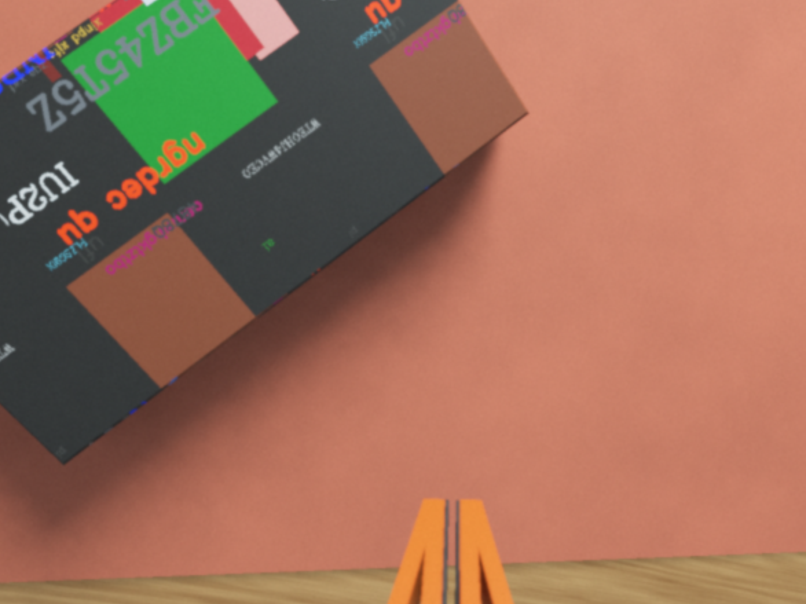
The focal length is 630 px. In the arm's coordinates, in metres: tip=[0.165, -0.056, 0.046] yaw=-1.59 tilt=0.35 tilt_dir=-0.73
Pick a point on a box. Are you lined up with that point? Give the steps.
Box: at (200, 168)
Spot straight below the gripper: (378, 366)
Gap right in the picture ≈ -0.046 m
Gap up in the picture ≈ 0.058 m
Picture right, in the arm's axes = (cos(yaw), sin(yaw)) = (cos(-1.59), sin(-1.59)) = (-0.019, -1.000)
Picture up, in the arm's axes = (-sin(yaw), cos(yaw)) = (1.000, -0.019)
Move = gap right × picture right + gap up × picture up = -0.046 × (-0.019, -1.000) + 0.058 × (1.000, -0.019) = (0.059, 0.045) m
New position = tip + move = (0.165, -0.056) + (0.059, 0.045) = (0.224, -0.011) m
Distance to move = √(0.059² + 0.045²) = 0.074 m
Lined up (within 0.02 m)? 0.074 ≥ 0.02, so no
